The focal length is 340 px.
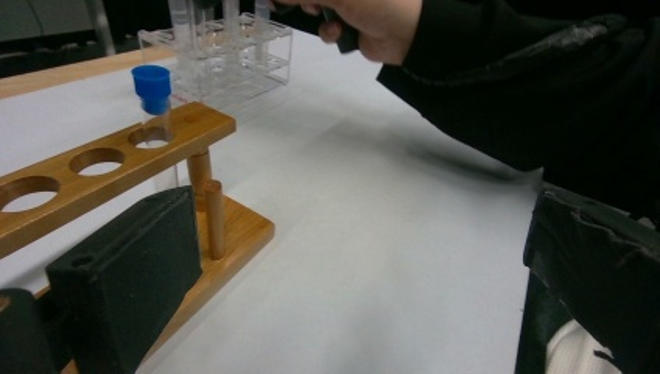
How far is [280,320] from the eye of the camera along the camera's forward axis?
0.200 meters

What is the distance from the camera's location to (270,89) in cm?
44.2

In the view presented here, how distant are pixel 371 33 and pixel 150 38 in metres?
0.219

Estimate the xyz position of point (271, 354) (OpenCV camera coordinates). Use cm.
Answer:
(-3.2, 9.1, 18.4)

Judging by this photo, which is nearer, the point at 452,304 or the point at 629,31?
the point at 452,304

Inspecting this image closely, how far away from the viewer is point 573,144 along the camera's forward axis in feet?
0.967

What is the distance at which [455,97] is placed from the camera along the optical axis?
0.993ft

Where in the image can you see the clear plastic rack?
(226, 53)

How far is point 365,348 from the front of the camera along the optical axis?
19.5cm

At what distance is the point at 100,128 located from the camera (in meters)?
0.325

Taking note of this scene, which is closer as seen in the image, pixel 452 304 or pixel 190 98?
pixel 452 304

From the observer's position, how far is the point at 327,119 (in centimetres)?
40.2

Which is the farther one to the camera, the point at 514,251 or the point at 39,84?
the point at 39,84

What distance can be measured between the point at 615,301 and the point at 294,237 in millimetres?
205

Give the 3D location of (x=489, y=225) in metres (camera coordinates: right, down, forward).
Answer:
(0.139, 0.033, 0.294)

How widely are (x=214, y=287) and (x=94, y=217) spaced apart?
4.42 inches

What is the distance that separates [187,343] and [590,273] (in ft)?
0.610

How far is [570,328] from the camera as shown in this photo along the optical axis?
8.39 inches
